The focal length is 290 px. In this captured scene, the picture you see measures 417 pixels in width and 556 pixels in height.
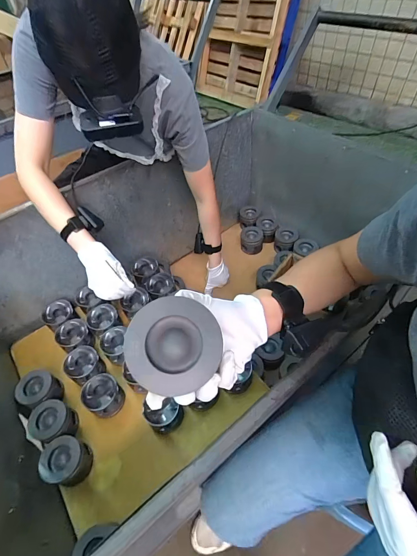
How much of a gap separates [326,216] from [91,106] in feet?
2.526

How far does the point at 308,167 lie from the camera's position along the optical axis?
98.3 centimetres

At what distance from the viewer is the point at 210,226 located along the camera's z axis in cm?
93.2

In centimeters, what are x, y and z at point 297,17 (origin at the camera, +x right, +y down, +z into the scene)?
(66.4, -193.3, 216.4)

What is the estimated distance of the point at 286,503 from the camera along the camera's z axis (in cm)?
44.1

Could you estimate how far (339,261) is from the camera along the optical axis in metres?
0.421

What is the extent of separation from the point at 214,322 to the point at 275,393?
0.181 meters

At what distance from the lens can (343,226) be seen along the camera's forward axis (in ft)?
3.059

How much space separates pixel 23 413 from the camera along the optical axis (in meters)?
0.723

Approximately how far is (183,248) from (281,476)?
863 millimetres

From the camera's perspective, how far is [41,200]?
66.8cm

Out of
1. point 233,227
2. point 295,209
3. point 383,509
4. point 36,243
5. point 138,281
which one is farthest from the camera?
point 233,227

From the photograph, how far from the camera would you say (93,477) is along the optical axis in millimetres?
670

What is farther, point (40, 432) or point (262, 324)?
point (40, 432)

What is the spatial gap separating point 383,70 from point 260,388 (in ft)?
8.313

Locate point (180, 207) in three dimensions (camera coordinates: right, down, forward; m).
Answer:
(-0.100, -0.253, 1.052)

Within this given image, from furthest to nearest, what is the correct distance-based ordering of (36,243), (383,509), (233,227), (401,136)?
1. (401,136)
2. (233,227)
3. (36,243)
4. (383,509)

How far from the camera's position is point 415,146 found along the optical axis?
191.1 cm

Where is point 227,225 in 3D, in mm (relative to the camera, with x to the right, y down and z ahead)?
(82, -233, 1283)

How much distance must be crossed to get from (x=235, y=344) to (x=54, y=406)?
1.979 ft

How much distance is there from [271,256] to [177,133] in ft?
2.081

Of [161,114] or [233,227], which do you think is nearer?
[161,114]

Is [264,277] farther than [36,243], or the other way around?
[264,277]
